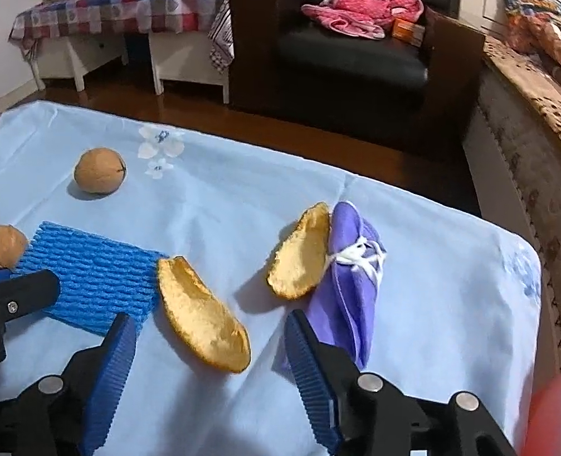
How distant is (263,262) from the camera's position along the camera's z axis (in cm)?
20.2

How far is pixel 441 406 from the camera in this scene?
7.8 centimetres

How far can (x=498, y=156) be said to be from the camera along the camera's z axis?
2.670ft

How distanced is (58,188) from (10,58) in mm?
1912

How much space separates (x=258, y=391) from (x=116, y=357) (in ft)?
0.27

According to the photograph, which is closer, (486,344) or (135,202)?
(486,344)

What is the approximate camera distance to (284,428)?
0.14 meters

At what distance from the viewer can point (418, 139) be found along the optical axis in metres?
1.17

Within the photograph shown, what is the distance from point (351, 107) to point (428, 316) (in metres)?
1.12

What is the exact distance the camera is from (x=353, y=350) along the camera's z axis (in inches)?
5.90

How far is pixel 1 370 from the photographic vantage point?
127 millimetres

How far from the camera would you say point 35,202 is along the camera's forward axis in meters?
0.22

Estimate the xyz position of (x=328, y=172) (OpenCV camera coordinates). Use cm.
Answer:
(3.6, -4.0, 24.6)

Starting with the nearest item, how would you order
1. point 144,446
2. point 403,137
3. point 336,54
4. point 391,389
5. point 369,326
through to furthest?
point 391,389, point 144,446, point 369,326, point 336,54, point 403,137

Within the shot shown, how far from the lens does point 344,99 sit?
1168 millimetres

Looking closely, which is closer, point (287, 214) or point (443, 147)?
point (287, 214)

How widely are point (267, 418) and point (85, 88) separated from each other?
6.393 feet

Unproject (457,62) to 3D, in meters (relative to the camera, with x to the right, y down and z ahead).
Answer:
(0.621, -0.538, 0.946)

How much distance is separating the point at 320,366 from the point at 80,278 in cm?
14.3

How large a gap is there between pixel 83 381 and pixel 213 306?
0.325 ft

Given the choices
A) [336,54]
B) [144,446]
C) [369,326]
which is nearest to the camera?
[144,446]

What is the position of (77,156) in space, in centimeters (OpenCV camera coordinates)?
(-17.3, -6.4, 25.5)
